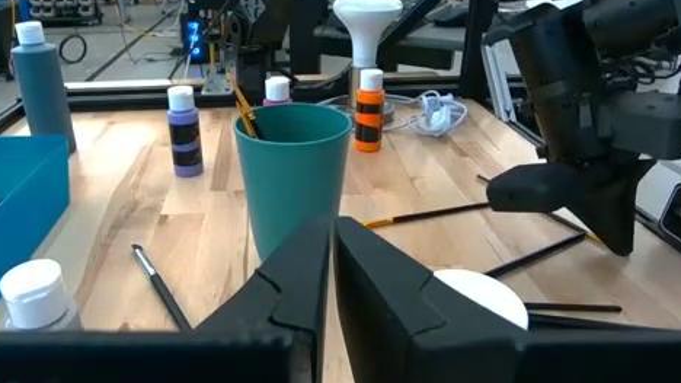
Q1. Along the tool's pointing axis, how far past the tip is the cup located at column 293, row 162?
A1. That'd be 21.3 centimetres.

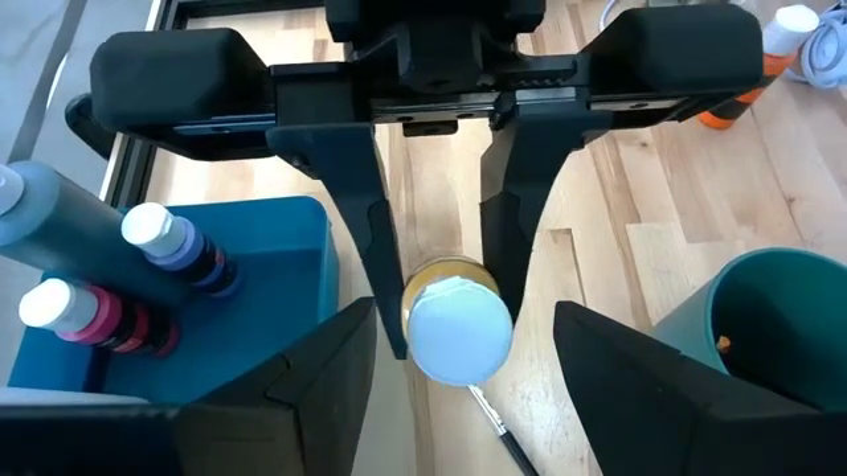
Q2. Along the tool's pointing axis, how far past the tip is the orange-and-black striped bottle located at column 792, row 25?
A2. That'd be 22.6 centimetres.

